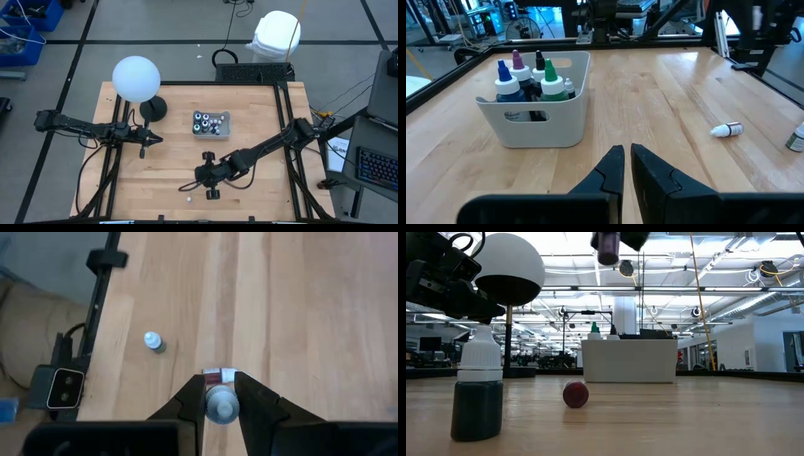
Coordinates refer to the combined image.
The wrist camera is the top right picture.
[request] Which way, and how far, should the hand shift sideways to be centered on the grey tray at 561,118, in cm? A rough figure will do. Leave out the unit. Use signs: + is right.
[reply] -7
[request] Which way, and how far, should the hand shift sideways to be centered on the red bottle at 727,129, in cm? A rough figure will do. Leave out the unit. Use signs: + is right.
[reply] +16
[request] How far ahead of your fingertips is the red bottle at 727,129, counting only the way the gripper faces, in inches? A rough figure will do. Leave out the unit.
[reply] 7
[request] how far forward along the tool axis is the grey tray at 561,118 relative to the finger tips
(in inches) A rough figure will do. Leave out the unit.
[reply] 6
